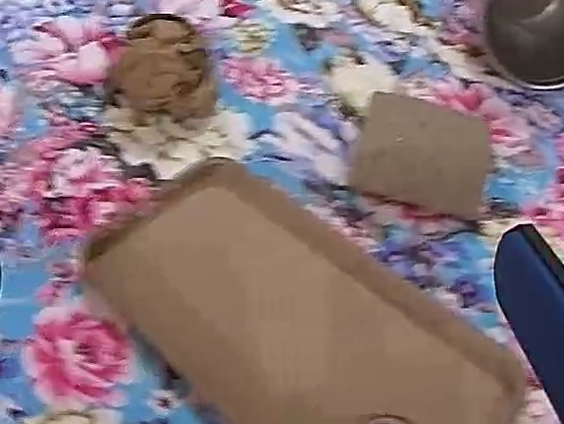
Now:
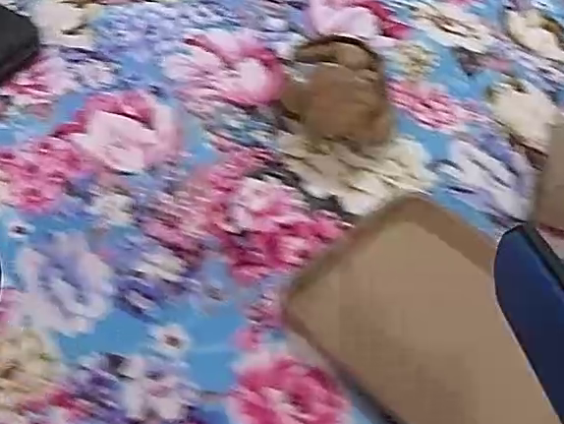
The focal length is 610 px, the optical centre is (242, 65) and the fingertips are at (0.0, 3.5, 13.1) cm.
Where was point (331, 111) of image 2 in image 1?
[145, 84]
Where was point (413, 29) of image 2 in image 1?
[256, 8]
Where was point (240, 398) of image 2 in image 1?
[35, 347]
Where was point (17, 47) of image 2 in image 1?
out of view
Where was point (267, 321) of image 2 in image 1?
[69, 277]
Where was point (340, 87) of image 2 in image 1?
[150, 60]
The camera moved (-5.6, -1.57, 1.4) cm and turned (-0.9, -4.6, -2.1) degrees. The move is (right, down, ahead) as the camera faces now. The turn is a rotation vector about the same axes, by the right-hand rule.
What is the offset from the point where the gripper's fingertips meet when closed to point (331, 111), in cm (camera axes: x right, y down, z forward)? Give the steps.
Same point in image 1: (145, 84)
Lens distortion: small
Without the rotation = (145, 84) rotated by (0.9, 4.6, 2.1) degrees = (194, 72)
Parallax in x = 194 - 331 = -137 px
Pixels from centre = 194 - 242 = -48 px
Depth = (focal length * move right - pixels from centre * move ahead) / parallax = (610 * (-5.6) - (-48) * 1.4) / (-137) = (-3416 - (-67.2)) / (-137) = -3348.8 / (-137) = 24.4 cm
Right of the camera = (x - centre x) * depth / focal length = (331 - 242) * 24.4 / 610 = 3.6 cm
Down from the camera = (y - centre y) * depth / focal length = (111 - 65) * 24.4 / 610 = 1.8 cm
From the fingertips = (right, down, depth) - fingertips = (3.6, 1.8, 24.4) - (0.0, 3.5, 13.1) = (3.6, -1.7, 11.3) cm
Is that point where the fingertips would close? no
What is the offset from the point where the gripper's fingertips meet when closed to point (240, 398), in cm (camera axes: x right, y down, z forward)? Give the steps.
Same point in image 1: (35, 347)
Lens distortion: too large to triangulate
Depth: about 16.7 cm
Right of the camera: about -0.1 cm
Down from the camera: about 10.2 cm
From the fingertips = (right, down, depth) - fingertips = (-0.1, 10.2, 16.7) - (0.0, 3.5, 13.1) = (-0.1, 6.7, 3.6) cm
Is that point where the fingertips would close? no
